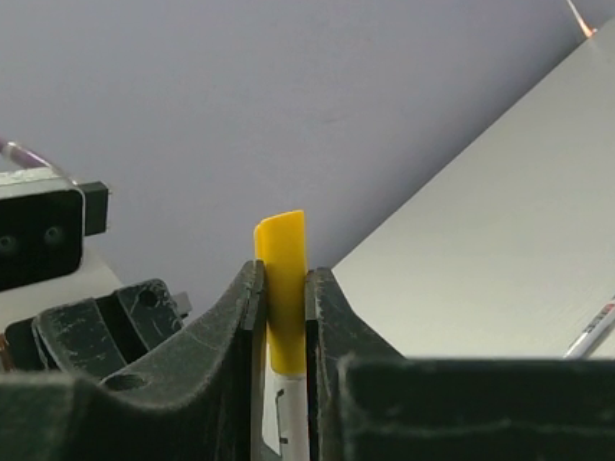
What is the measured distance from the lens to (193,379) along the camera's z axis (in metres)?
0.076

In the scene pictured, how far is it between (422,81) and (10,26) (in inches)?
20.70

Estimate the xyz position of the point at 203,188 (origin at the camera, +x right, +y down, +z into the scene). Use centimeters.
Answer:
(-13.7, -5.7, 74.9)

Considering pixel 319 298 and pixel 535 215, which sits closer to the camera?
pixel 319 298

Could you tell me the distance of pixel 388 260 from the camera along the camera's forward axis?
0.690 meters

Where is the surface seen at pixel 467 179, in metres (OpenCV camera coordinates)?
(0.201, -0.064, 0.706)

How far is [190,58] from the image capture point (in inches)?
27.66

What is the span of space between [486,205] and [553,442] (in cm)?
63.4

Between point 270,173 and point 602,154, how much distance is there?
405 millimetres

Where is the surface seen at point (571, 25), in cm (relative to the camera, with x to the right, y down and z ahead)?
(39.6, -30.8, 82.7)

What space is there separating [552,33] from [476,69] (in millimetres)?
137

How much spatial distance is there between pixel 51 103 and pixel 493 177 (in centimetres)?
53.6

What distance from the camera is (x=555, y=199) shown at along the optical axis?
1.833 ft

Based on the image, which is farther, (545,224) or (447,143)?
(447,143)

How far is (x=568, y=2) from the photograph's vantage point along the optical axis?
0.816 meters

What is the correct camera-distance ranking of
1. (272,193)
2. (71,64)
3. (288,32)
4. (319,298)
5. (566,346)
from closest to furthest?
1. (319,298)
2. (566,346)
3. (71,64)
4. (288,32)
5. (272,193)

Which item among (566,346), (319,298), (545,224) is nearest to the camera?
(319,298)

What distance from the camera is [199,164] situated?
2.426 feet

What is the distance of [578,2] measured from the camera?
0.805m

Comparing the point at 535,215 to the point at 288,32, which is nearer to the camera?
the point at 535,215

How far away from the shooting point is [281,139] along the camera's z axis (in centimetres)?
75.9

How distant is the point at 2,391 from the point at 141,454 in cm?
1.9

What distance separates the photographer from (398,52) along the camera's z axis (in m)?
0.769
